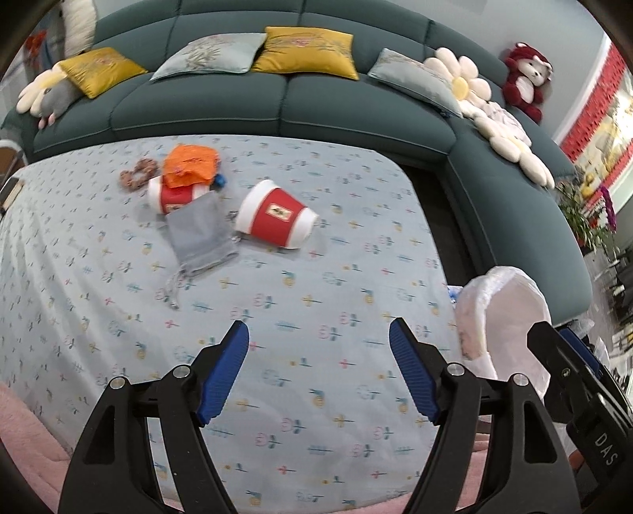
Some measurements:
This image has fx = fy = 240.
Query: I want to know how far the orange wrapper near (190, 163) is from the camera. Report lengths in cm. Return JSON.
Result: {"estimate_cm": 27.3}
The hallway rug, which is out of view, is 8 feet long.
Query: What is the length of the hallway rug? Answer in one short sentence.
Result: The hallway rug is 8 feet long.
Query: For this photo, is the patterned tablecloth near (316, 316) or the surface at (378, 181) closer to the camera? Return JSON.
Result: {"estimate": "patterned tablecloth near (316, 316)"}
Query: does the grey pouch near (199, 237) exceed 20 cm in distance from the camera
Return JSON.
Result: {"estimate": true}
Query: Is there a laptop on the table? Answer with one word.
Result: No
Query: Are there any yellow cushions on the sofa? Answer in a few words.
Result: Yes, there are
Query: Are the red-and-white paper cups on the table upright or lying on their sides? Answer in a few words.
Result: Lying on their sides
